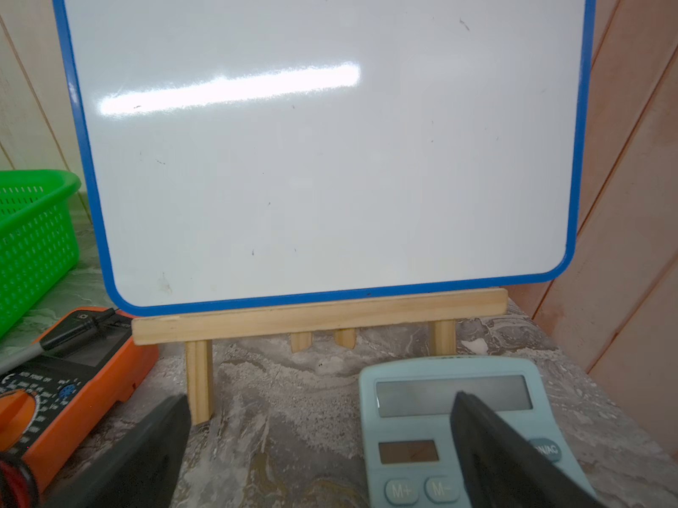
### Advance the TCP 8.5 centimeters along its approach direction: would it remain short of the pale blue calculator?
No.

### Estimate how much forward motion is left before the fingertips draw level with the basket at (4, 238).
16.5 centimeters.

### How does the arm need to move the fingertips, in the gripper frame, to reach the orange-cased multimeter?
18.1 centimeters left, 7.6 centimeters down, 5.1 centimeters forward.

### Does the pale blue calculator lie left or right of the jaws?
Right.

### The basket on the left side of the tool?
Yes.

